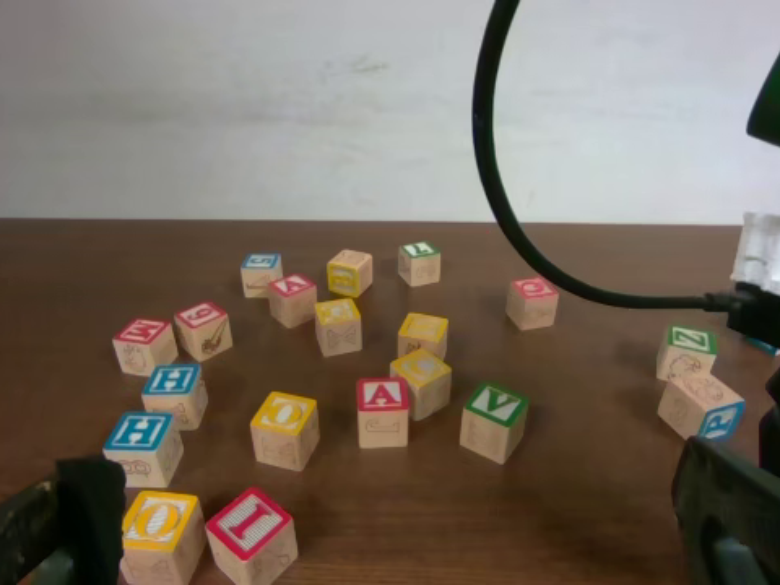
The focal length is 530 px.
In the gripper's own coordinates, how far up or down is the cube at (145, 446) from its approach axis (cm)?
Down: 12.7 cm
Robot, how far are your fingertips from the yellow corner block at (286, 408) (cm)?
About 22.5 cm
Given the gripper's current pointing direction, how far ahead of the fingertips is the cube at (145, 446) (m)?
About 0.147 m
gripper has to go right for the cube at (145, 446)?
No
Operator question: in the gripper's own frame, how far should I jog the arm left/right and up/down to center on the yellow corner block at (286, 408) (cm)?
Left: 5.6 cm; down: 12.5 cm
